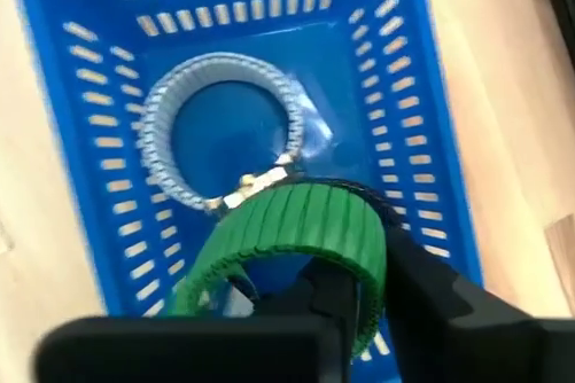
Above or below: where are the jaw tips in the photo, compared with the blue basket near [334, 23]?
below
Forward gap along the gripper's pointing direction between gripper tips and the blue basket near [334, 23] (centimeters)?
8.2
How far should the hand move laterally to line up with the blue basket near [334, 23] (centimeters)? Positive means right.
-1.0
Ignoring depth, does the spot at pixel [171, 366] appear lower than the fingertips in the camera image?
yes
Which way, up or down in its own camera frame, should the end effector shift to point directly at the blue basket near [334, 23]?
up
